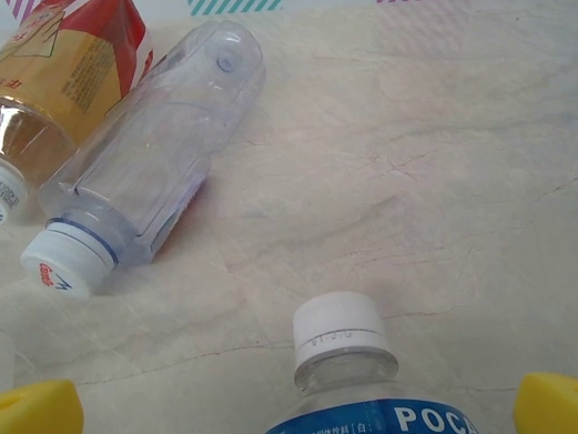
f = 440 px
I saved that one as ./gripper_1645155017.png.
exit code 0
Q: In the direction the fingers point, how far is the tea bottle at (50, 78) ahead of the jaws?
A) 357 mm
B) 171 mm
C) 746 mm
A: B
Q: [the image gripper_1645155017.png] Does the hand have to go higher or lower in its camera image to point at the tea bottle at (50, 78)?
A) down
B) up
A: B
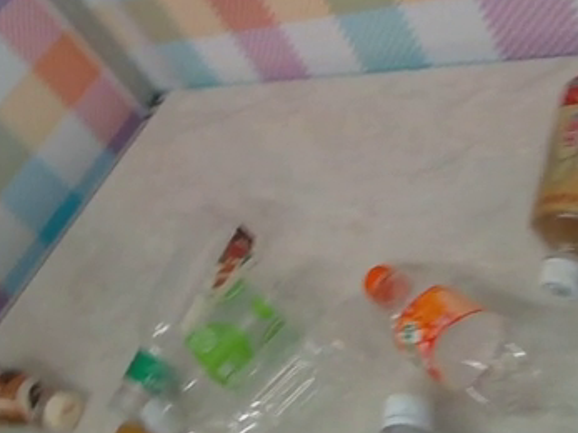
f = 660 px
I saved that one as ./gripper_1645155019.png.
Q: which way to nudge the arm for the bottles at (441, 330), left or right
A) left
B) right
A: B
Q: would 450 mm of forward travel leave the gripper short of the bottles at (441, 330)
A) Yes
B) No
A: B
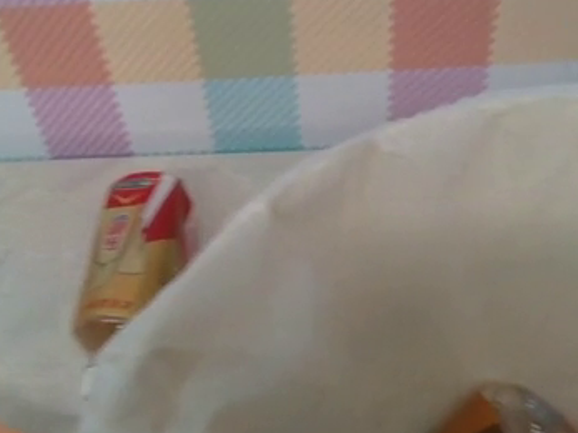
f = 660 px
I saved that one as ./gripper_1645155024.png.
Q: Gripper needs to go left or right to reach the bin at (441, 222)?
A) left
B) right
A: B
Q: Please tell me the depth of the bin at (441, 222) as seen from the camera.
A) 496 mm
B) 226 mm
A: B
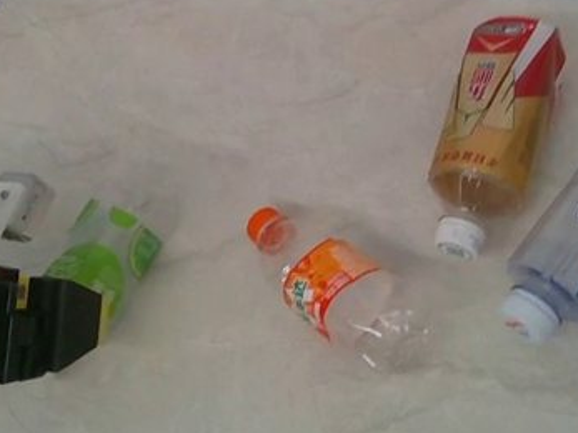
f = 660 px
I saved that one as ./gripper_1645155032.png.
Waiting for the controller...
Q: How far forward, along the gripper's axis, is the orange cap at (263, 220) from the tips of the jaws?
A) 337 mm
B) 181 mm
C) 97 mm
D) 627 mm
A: A
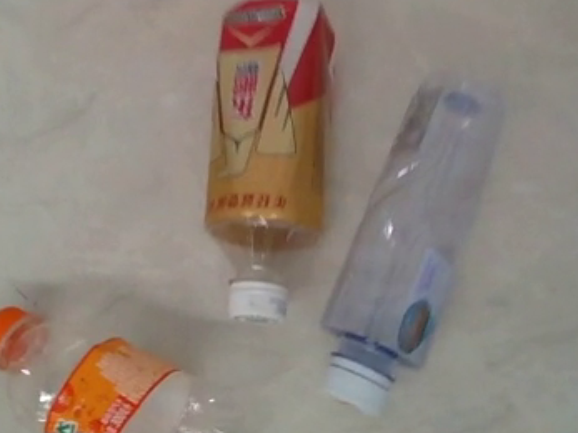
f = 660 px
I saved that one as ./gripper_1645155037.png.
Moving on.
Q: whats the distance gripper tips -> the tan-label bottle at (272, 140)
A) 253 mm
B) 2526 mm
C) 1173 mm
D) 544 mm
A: A
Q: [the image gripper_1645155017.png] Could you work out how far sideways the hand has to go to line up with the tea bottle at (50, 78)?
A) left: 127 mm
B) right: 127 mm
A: A
